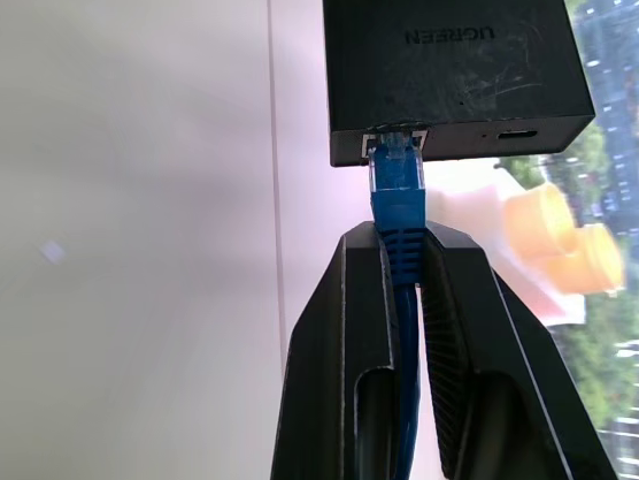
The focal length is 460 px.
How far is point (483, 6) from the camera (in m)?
0.099
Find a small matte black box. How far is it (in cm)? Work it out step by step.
Location: (457, 53)
Opposite edges: (328, 67), (577, 51)
Span in pixels = sqrt((577 - 328)**2 + (67 - 51)**2) = 250 px
Real span ~ 5.3 cm
Depth = focal length * real span / span in pixels = 460 * 5.3 / 250 = 9.8 cm
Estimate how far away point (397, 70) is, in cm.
9.6
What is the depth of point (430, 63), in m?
0.096
